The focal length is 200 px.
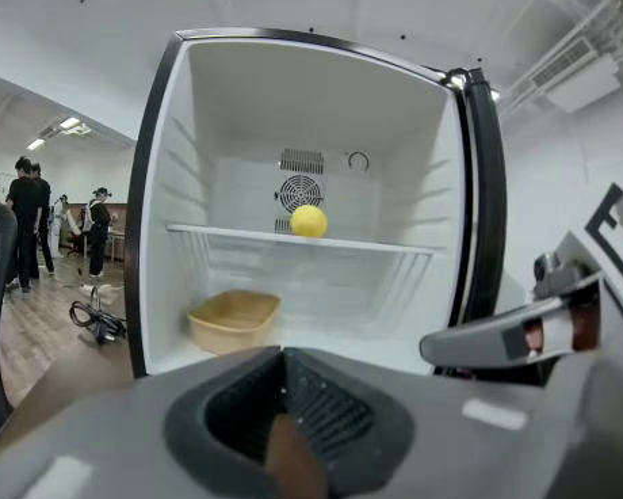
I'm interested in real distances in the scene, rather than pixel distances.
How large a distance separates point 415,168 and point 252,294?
0.384 metres

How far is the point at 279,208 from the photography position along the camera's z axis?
404mm

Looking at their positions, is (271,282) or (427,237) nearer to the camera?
(427,237)

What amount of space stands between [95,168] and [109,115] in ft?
5.801

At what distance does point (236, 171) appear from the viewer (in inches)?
15.06

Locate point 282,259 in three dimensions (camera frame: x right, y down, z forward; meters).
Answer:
(-0.059, 0.021, 0.414)

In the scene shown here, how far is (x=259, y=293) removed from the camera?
1.325 ft

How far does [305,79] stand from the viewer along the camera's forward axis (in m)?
0.248

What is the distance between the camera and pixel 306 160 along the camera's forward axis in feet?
1.353

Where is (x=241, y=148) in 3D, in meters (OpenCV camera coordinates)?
(-0.140, -0.212, 0.382)

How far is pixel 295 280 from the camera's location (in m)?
0.421

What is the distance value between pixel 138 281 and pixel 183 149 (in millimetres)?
178

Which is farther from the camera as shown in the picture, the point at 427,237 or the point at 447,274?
the point at 427,237

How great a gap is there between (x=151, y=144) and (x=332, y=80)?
0.259 m

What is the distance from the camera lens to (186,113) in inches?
8.10

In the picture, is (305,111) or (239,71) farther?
(305,111)

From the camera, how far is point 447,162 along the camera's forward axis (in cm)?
26.2

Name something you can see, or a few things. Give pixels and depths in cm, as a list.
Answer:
- corn (310, 221): 25.4 cm
- tan tray (233, 317): 35.8 cm
